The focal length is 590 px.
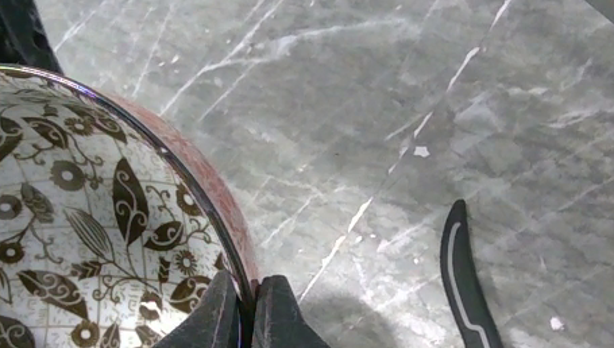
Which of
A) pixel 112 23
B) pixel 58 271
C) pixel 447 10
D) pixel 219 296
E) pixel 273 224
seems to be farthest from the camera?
pixel 112 23

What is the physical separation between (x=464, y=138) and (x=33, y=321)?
231 millimetres

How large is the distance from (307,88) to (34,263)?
22.9 centimetres

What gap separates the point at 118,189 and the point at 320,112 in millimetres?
207

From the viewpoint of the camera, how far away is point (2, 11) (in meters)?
0.212

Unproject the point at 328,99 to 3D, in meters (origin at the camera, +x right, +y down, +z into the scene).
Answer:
(0.013, -0.046, 0.366)

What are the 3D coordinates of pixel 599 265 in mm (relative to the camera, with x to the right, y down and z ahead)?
(137, 43, 278)

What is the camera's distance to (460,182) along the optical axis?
1.039ft

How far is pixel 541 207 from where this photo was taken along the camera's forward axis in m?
0.295

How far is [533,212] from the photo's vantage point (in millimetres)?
296

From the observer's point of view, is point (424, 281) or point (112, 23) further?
point (112, 23)

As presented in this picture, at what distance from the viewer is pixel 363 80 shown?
1.168ft

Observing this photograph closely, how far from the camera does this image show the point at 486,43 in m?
0.323

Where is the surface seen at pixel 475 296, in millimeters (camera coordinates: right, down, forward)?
(84, 61, 294)

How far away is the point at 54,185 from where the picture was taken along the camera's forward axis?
6.92 inches

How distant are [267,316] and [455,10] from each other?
27.2 cm

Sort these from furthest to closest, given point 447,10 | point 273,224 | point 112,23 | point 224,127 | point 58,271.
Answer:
1. point 112,23
2. point 224,127
3. point 273,224
4. point 447,10
5. point 58,271

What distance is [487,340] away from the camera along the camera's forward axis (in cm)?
28.6

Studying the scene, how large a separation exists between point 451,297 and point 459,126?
0.092 meters

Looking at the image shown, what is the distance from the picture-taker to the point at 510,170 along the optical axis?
1.002 feet

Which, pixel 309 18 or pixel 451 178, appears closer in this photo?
pixel 451 178

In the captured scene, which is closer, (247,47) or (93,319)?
(93,319)

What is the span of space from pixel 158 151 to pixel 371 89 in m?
0.237
